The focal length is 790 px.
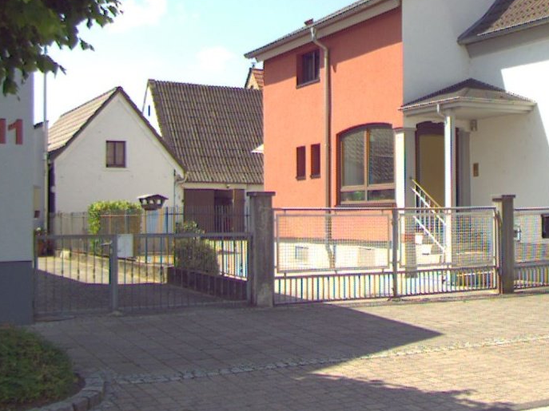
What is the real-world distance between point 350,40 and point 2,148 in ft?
31.8

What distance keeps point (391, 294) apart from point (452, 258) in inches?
54.4

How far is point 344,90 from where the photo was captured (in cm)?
1777

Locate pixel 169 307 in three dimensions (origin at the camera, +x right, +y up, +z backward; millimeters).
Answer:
(-1420, -1335, -10862)

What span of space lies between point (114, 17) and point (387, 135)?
42.5ft

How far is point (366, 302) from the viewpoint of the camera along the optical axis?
39.0 ft

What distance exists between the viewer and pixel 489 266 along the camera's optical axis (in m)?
13.5

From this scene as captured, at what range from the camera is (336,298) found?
12.1 meters

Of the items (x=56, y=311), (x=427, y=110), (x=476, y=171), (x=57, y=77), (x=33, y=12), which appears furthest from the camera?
(x=476, y=171)

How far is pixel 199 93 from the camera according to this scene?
1603 inches

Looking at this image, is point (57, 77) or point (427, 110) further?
point (427, 110)

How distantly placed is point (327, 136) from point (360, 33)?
8.23ft

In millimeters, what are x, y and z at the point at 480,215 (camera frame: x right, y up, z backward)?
(4375, -212, -16416)

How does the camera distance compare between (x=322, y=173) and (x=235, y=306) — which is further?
(x=322, y=173)

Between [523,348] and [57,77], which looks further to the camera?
[523,348]

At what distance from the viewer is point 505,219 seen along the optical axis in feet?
44.2

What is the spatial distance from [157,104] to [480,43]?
985 inches

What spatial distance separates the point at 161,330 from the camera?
9.45 m

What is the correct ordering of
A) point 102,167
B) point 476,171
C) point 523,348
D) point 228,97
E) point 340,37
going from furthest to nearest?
point 228,97 → point 102,167 → point 340,37 → point 476,171 → point 523,348

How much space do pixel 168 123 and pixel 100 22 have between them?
105ft

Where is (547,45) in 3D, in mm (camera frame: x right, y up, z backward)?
(5205, 2915, -14643)

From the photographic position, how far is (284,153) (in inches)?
807

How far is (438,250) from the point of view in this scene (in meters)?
12.9
